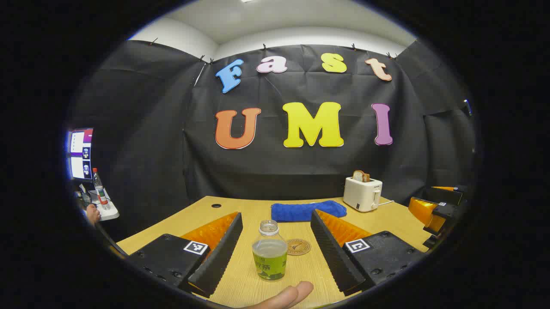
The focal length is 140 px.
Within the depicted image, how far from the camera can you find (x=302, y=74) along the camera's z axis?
0.691 meters

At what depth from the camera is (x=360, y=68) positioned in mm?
601

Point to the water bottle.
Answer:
(269,251)

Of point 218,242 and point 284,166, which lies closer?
point 218,242

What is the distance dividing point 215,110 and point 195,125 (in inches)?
6.84

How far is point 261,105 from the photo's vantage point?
740 mm

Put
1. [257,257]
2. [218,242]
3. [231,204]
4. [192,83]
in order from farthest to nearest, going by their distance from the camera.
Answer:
[192,83] > [231,204] > [257,257] > [218,242]

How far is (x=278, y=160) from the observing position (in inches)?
27.47

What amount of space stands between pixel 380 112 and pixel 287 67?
2.183ft

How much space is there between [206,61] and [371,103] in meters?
1.375

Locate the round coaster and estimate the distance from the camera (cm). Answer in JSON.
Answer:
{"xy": [299, 246], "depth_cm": 29.6}

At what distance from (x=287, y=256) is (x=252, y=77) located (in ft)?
3.412

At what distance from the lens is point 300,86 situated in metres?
0.692

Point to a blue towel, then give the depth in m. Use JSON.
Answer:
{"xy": [307, 210], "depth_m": 0.526}

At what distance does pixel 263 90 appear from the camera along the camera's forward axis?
0.742m

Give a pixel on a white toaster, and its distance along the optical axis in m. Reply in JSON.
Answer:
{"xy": [362, 194], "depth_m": 0.478}

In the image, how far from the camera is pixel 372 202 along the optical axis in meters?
0.455

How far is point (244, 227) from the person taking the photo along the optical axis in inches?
16.53

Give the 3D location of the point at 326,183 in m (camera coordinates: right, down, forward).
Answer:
(0.277, 0.167, 0.682)

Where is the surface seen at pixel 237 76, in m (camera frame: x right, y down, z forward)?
(-0.263, -0.636, 0.778)

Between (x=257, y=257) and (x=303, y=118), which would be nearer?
(x=257, y=257)
